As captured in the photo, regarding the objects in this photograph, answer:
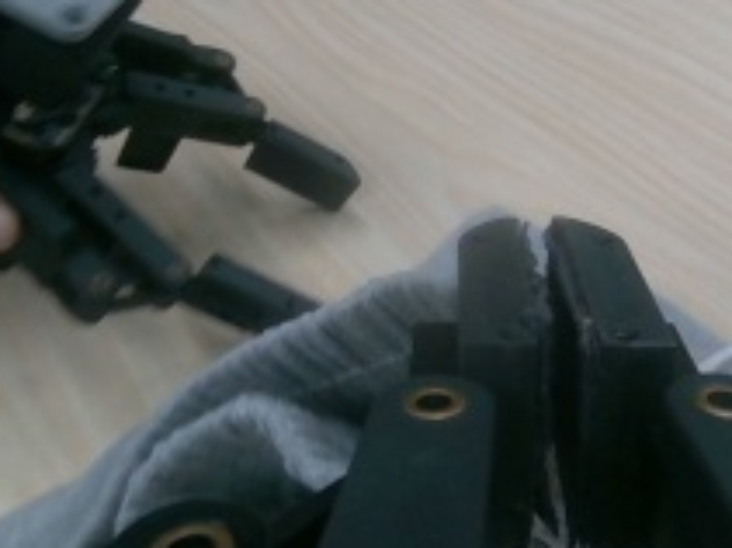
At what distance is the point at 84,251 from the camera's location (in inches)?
9.03

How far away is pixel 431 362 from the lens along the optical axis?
0.087 metres

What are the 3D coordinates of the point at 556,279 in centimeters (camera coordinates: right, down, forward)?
(2.4, 0.1, 9.1)

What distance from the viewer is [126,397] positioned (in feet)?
0.887

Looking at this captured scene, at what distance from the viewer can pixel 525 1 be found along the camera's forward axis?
35.6 centimetres

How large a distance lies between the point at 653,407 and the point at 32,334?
10.60 inches

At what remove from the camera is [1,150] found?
0.230 meters

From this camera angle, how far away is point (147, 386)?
0.888ft

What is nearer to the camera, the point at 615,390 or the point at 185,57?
the point at 615,390

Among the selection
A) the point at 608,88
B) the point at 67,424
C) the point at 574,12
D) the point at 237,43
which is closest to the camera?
the point at 67,424

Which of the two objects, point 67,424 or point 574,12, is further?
point 574,12

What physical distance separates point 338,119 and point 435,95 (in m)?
0.044

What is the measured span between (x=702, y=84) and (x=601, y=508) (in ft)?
0.885

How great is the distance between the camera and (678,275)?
9.77 inches

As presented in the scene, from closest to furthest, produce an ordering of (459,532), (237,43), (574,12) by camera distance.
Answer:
(459,532) → (574,12) → (237,43)

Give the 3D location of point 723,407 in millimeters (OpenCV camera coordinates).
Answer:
(34, 13, 69)

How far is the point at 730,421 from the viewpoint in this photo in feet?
0.216

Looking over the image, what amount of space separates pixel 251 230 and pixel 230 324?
62 mm

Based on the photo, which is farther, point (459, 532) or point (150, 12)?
point (150, 12)

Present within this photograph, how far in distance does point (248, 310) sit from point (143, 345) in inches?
2.17

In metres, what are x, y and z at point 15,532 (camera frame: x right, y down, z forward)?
(-0.103, 0.076, 0.244)

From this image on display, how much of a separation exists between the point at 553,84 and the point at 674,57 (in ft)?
0.181

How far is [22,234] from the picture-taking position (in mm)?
227
